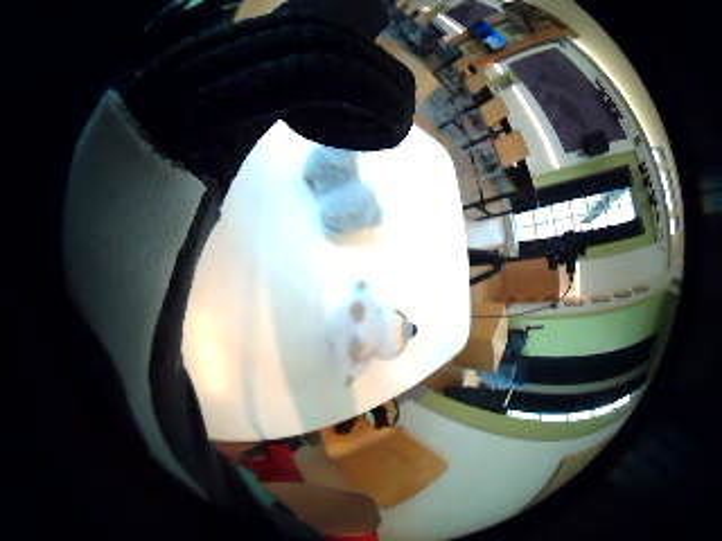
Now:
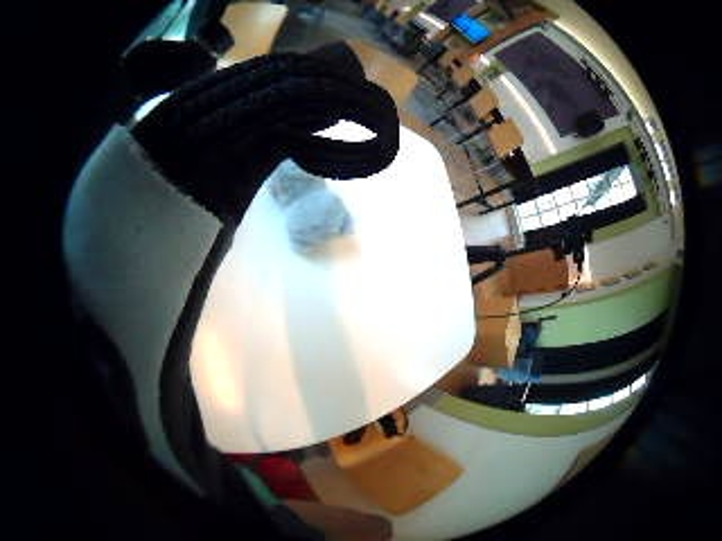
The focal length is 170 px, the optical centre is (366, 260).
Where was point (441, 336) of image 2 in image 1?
[444, 329]
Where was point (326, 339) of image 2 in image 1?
[349, 324]
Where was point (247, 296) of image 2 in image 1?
[277, 278]
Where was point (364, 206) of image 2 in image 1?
[390, 202]
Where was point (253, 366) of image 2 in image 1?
[277, 349]
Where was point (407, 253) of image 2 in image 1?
[423, 250]
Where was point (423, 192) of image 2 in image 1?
[439, 195]
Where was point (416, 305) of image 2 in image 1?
[427, 298]
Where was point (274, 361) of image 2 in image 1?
[298, 345]
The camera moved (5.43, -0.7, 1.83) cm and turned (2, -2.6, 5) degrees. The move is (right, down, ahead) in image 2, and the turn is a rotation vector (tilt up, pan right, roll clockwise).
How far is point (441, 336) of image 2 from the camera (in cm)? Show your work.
In image 1: (444, 329)
Lens distortion: too large to triangulate
Depth: about 33.3 cm
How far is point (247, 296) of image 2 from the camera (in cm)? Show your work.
In image 1: (277, 278)
Lens distortion: too large to triangulate
Depth: about 19.8 cm
